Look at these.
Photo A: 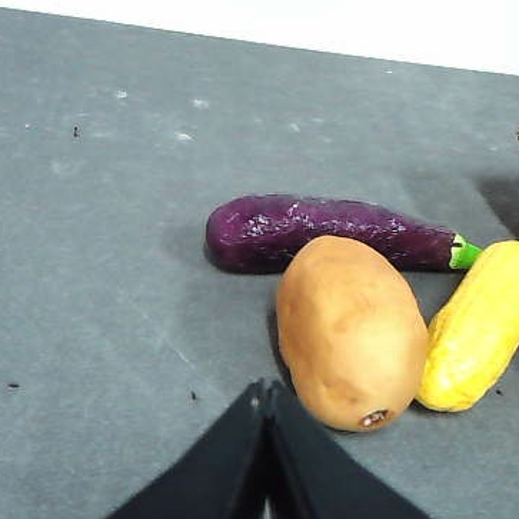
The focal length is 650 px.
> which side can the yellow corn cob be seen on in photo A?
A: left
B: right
B
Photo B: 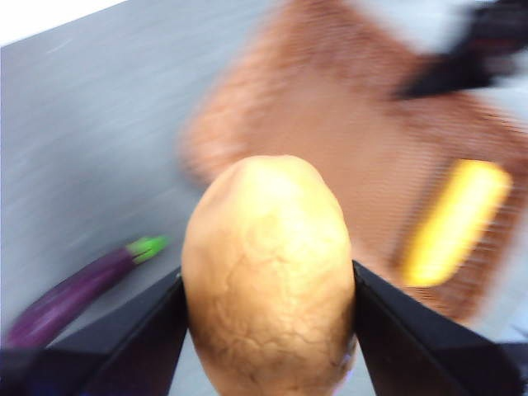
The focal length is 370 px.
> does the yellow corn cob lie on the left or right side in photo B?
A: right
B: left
A
